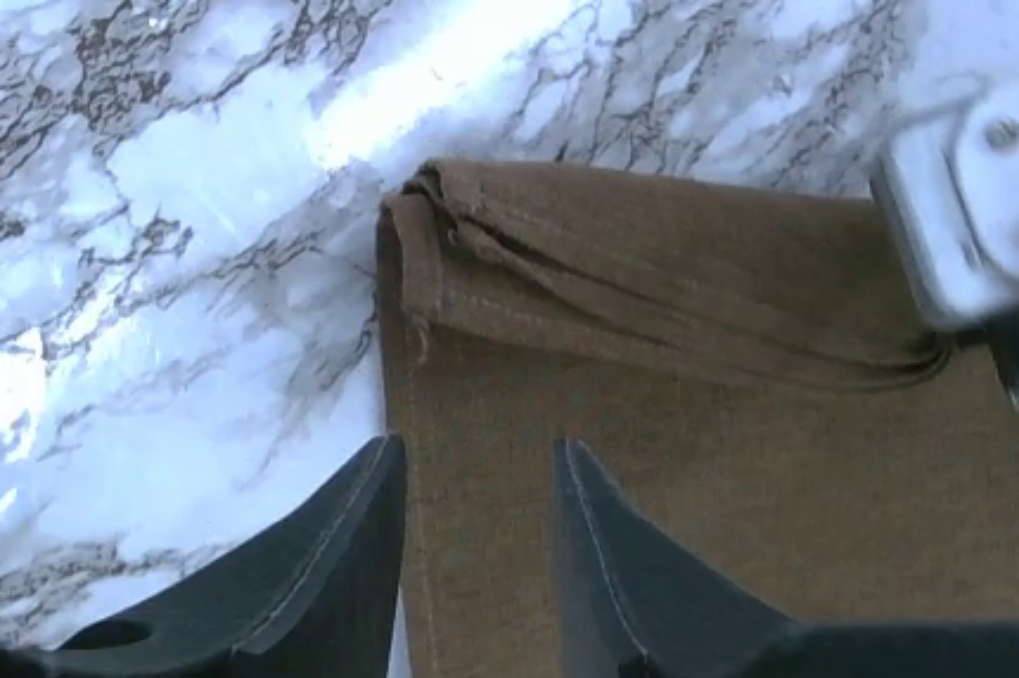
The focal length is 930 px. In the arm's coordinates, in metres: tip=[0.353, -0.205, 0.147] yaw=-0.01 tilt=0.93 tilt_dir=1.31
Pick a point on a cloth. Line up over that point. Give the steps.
Cloth: pixel (728, 337)
Where the gripper would land: (355, 414)
Offset right in the picture ≈ 0.106 m
Offset up in the picture ≈ 0.021 m
Picture right, in the arm's axes = (cos(yaw), sin(yaw)) = (cos(-0.01), sin(-0.01)) = (1.000, -0.010)
Picture up, in the arm's axes = (-sin(yaw), cos(yaw)) = (0.010, 1.000)
Move = offset right × picture right + offset up × picture up = 0.106 × (1.000, -0.010) + 0.021 × (0.010, 1.000) = (0.106, 0.020) m
Target = tip + move = (0.353, -0.205) + (0.106, 0.020) = (0.459, -0.185) m
Length of the move = √(0.106² + 0.020²) = 0.108 m
Already lined up (within 0.02 m)? 0.108 ≥ 0.02, so no
